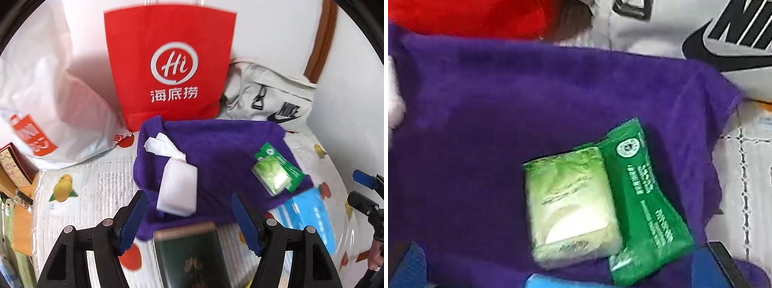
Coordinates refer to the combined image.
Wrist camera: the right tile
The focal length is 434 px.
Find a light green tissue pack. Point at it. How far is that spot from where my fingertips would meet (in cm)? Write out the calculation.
Where the fingertips would meet: pixel (563, 252), depth ≈ 12.9 cm
Light green tissue pack: pixel (569, 204), depth ≈ 26.9 cm
Ahead = object depth - fingertip depth = 26.9 - 12.9 = 14.0 cm
Right of the fingertips ≈ 0.4 cm
Down from the fingertips ≈ 0.8 cm
Distance = √(ahead² + right² + down²) = √(14.0² + 0.4² + 0.8²) = 14.0 cm
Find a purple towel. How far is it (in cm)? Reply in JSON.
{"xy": [523, 120], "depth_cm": 36.4}
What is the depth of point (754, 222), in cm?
28.6
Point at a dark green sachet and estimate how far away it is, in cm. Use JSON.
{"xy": [646, 204], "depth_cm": 27.8}
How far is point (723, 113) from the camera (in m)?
0.321
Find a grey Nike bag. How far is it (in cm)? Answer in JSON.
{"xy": [762, 0], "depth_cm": 29.8}
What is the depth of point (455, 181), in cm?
32.9
